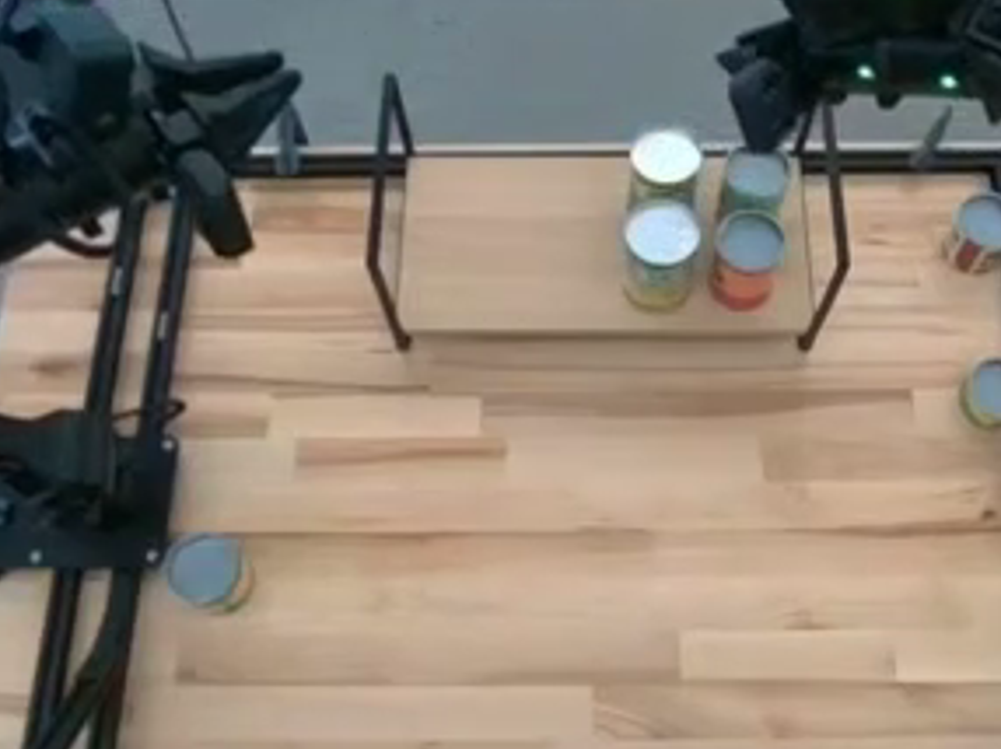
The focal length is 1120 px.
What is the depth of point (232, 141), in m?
0.63
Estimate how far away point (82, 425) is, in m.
0.91
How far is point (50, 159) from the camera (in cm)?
56.7
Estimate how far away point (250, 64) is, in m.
0.65
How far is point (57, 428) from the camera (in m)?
0.90
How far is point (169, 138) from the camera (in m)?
0.58
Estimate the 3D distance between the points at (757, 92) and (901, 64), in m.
0.09
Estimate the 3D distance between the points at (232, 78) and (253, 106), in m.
0.04
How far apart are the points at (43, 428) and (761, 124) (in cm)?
61.3
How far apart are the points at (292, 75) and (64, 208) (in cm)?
14.5
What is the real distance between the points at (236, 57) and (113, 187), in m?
0.11
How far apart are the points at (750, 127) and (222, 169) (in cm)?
33.7
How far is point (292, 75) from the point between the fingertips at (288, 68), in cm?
1.5
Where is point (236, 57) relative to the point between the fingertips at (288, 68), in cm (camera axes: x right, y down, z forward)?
-2.8, -0.4, -0.9
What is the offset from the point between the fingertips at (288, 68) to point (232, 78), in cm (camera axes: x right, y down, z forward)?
-3.1, 0.7, -0.6
